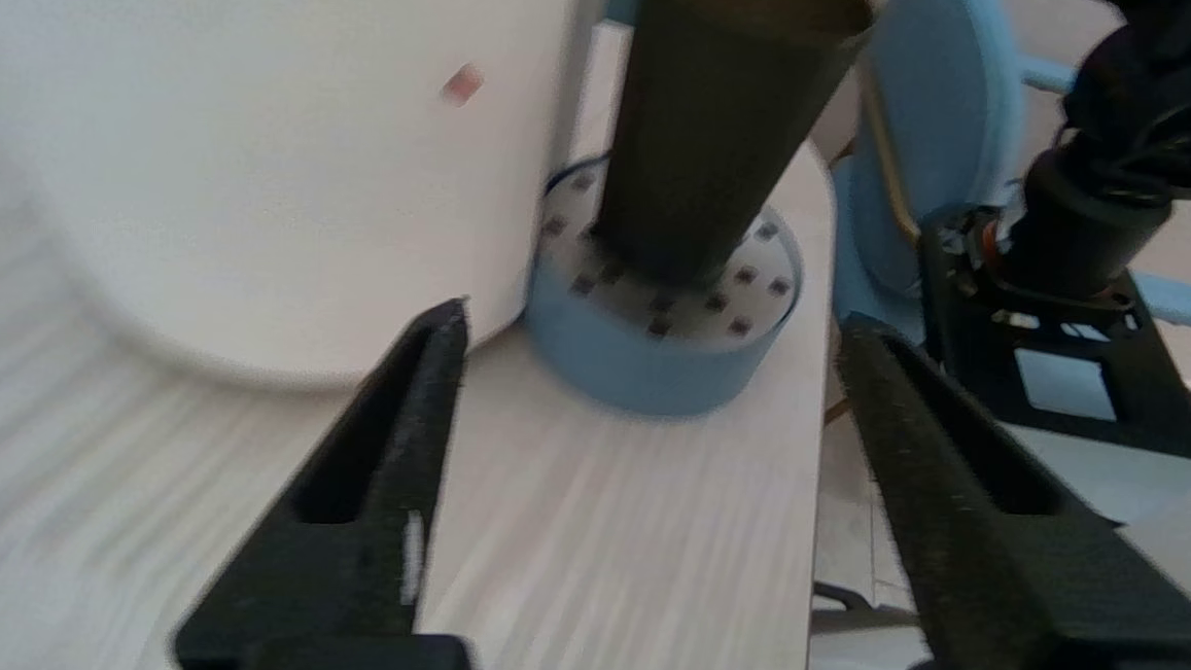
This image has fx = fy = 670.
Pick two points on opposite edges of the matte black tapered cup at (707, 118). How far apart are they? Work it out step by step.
True size ≈ 6.2 cm
Edges: (622, 101), (803, 138)
Size in the image = sqrt((803 - 622)^2 + (138 - 101)^2) = 185 px
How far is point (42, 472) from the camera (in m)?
0.24
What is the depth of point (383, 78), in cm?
17.2
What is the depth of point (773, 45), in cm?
18.6
